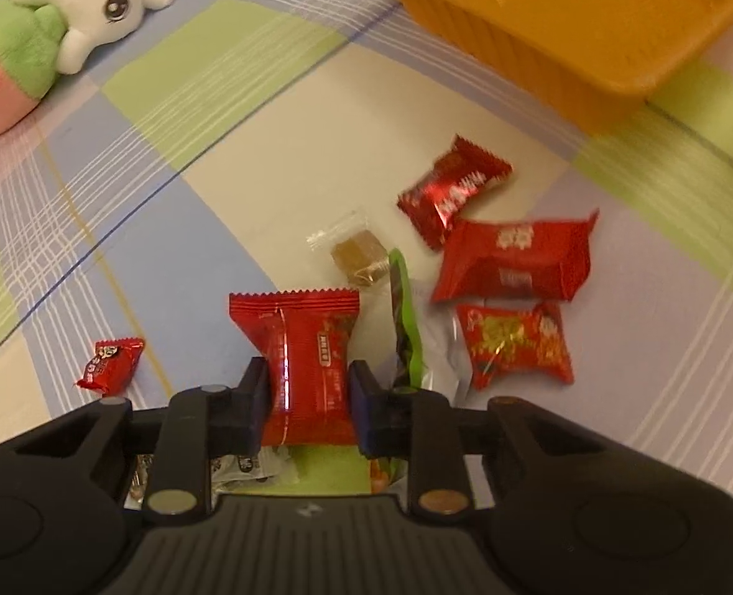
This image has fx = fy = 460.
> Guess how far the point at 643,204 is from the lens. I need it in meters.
0.190 m
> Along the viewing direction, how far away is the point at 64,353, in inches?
8.8 in
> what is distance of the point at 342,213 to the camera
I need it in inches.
8.8 in
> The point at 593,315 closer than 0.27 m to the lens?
Yes
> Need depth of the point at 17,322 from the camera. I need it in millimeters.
241 mm
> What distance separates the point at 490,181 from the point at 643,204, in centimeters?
7.8 cm
